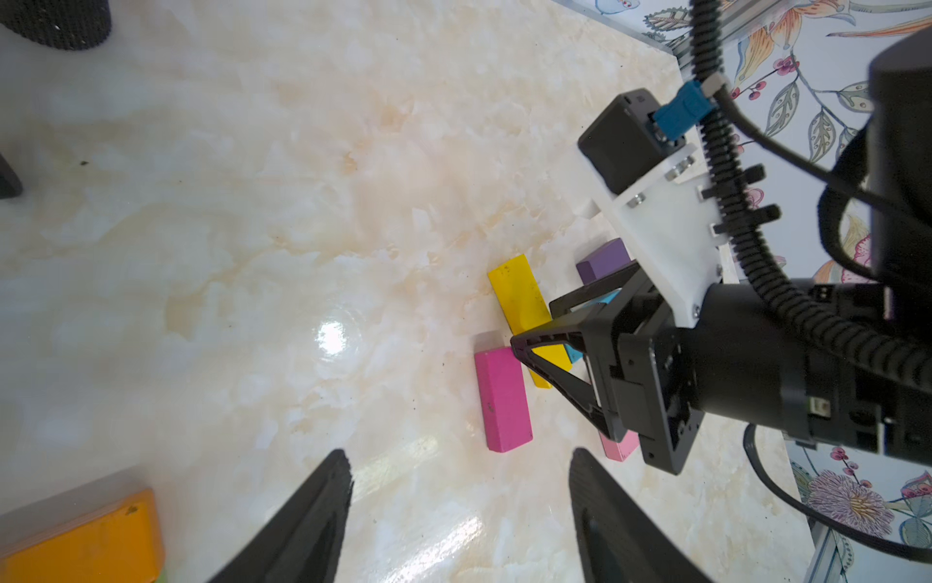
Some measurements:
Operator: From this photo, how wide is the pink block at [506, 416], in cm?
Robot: approx. 3.1 centimeters
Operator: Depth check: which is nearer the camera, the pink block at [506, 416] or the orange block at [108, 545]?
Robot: the orange block
